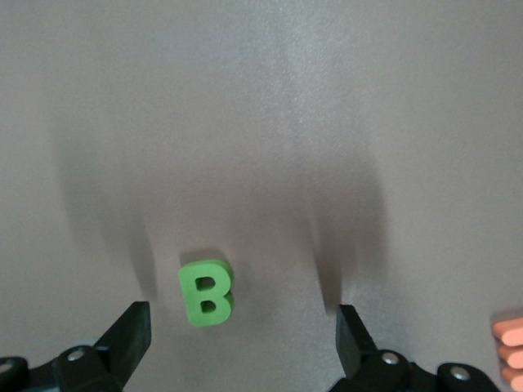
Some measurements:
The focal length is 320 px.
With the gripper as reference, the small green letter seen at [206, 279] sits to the left.
